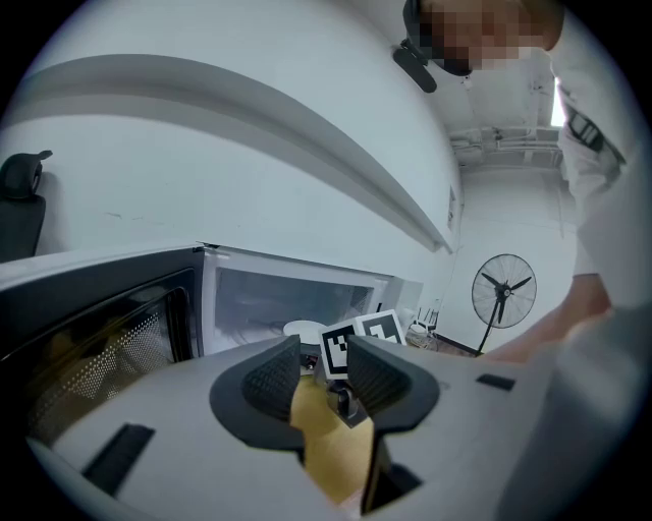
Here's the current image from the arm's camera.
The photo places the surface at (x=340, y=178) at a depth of 0.793 m.
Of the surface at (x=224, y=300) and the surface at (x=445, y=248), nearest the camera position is the surface at (x=224, y=300).
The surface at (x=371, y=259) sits 1.055 m from the camera.
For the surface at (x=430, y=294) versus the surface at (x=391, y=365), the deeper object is the surface at (x=430, y=294).
